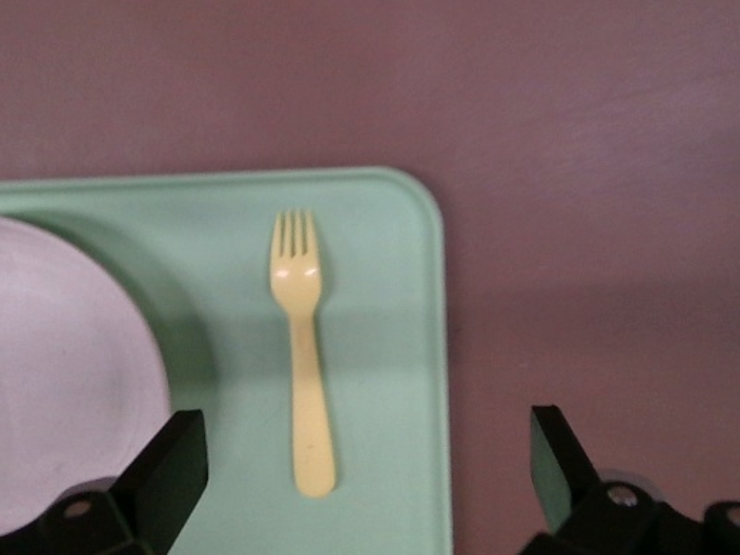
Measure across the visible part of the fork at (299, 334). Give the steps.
True size ≈ 15.7 cm
Edges: (290, 212), (311, 496)
Size in the image = √((311 - 290)² + (496 - 212)²) = 285 px
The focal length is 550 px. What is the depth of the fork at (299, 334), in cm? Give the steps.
Depth = focal length · true size / size in the image = 550 · 15.7 / 285 = 30.3 cm
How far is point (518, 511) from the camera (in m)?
0.308
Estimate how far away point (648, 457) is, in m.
0.305
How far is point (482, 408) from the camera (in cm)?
30.2
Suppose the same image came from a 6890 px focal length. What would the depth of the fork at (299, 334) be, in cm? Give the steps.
Depth = focal length · true size / size in the image = 6890 · 15.7 / 285 = 379.6 cm
